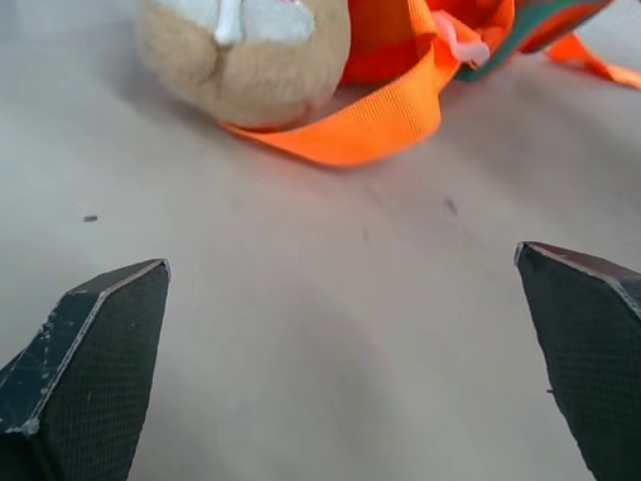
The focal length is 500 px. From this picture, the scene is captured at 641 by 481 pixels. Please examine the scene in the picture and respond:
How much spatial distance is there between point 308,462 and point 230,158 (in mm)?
116

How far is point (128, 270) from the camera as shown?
0.089 metres

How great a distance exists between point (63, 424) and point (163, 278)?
0.041 meters

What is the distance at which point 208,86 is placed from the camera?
0.181m

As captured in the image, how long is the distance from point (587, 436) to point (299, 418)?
0.244 ft

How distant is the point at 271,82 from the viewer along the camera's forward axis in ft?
0.590

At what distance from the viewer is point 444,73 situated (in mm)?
229

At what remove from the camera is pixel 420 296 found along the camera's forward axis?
0.177 m

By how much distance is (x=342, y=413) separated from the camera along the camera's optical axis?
0.454 ft

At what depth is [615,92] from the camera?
38.7 cm

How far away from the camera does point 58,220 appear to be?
14.9 centimetres

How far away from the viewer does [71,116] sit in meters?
0.180

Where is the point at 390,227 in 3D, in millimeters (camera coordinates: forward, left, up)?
(198, -27, 5)

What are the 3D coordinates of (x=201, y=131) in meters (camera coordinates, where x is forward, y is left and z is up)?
(0.198, 0.048, 0.044)

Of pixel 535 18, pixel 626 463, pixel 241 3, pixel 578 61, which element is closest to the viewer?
pixel 626 463

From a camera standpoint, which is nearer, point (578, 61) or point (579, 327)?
point (579, 327)

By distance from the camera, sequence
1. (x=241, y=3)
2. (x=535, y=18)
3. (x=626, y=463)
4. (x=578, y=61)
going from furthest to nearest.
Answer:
(x=578, y=61)
(x=535, y=18)
(x=241, y=3)
(x=626, y=463)

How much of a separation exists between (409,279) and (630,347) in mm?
112

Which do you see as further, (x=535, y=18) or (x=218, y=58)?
(x=535, y=18)

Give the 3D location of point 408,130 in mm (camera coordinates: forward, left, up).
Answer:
(202, -35, 44)

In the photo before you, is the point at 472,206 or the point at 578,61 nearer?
the point at 472,206

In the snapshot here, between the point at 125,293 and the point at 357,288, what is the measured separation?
102 millimetres

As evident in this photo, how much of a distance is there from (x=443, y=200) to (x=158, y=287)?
15.5cm
